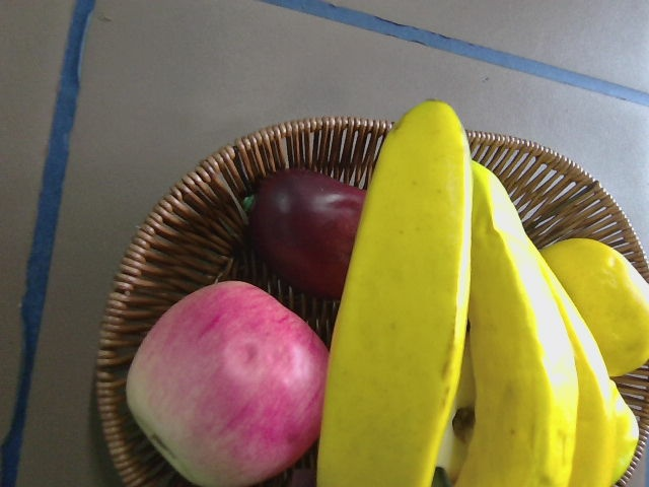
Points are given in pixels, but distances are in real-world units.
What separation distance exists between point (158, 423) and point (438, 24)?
28.0cm

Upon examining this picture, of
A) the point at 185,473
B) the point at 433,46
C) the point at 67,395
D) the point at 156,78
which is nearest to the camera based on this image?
the point at 185,473

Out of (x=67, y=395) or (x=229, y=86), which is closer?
(x=67, y=395)

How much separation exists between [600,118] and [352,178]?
0.21 metres

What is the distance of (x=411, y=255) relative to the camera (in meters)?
0.12

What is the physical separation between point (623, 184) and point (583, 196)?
89 millimetres

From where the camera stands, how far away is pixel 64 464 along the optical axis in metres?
0.23

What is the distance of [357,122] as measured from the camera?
234 millimetres

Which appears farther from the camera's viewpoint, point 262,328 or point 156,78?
point 156,78

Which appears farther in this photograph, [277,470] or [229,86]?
[229,86]

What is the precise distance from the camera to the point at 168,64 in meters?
0.25

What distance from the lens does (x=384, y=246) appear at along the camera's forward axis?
0.392ft

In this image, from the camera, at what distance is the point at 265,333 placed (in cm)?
17.5

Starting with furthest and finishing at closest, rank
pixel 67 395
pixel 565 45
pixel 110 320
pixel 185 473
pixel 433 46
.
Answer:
pixel 565 45
pixel 433 46
pixel 67 395
pixel 110 320
pixel 185 473

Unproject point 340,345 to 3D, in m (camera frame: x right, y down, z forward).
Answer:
(0.004, 0.027, 0.120)

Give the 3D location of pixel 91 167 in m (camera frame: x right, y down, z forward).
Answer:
(-0.120, -0.038, 0.239)

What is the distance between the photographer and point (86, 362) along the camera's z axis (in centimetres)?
23.3

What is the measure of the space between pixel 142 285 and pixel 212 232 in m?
0.04

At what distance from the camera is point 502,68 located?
1.038 ft

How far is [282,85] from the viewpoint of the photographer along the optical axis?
0.890 feet

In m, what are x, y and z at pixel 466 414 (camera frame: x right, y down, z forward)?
(0.042, 0.051, 0.139)

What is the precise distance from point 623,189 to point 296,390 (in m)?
0.30

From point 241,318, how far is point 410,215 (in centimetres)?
8.5
